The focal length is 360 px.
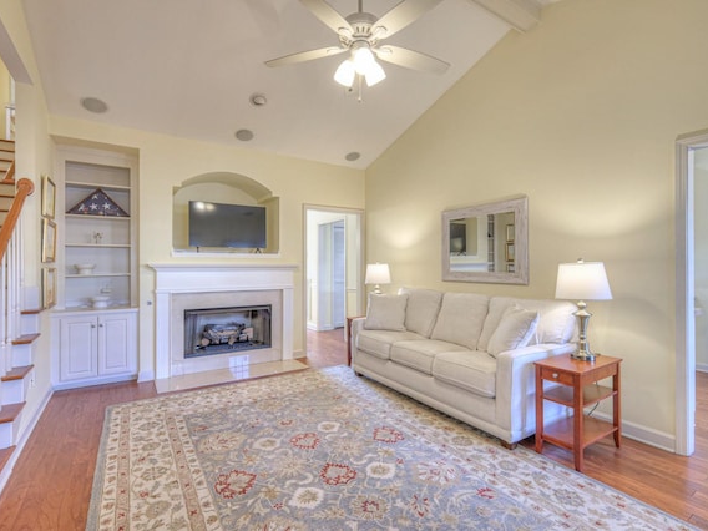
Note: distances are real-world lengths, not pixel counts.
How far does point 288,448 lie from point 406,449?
2.74 ft

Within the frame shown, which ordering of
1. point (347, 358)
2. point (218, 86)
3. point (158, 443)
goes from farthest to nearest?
point (347, 358)
point (218, 86)
point (158, 443)

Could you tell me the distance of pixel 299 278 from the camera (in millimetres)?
5101

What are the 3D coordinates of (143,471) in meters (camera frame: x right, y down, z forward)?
(-1.32, 1.30, 2.22)

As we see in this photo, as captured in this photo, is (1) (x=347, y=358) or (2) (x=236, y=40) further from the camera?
(1) (x=347, y=358)

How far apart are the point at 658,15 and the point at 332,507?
12.8 feet

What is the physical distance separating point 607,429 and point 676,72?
254cm

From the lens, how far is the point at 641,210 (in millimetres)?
2821

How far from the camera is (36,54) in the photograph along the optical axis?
116 inches

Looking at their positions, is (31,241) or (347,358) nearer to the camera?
(31,241)

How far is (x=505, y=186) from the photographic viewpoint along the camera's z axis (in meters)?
3.76

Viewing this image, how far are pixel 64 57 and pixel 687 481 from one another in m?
5.51

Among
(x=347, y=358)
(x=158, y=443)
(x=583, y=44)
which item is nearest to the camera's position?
(x=158, y=443)

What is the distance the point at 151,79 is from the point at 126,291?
251 centimetres

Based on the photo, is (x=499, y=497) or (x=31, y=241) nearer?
(x=499, y=497)

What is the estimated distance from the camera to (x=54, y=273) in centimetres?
367

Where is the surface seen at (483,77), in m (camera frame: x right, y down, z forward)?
(1.36, -1.99, 3.93)

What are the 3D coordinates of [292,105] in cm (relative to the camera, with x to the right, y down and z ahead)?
(-70, -181, 408)

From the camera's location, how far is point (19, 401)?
7.72ft

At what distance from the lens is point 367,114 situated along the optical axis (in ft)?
14.6

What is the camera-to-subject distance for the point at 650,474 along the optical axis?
92.8 inches

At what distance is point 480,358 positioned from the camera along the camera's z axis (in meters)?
2.99

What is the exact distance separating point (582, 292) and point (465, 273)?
5.06ft
